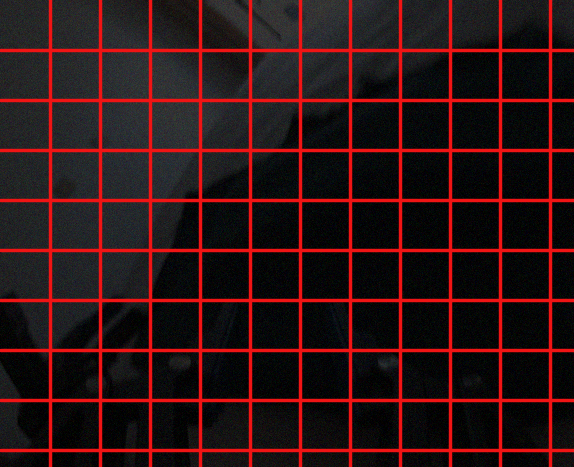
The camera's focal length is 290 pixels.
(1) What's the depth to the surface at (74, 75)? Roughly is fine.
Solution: 120 centimeters.
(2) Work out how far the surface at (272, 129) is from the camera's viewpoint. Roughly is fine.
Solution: 44 centimeters.
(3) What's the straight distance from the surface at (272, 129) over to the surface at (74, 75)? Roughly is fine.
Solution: 165 centimeters.
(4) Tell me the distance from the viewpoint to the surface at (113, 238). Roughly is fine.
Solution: 126 centimeters.
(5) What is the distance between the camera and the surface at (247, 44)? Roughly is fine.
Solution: 194 centimeters.
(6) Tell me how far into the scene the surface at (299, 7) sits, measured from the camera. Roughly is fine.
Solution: 194 centimeters.
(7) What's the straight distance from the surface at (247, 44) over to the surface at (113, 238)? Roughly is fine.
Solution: 175 centimeters.
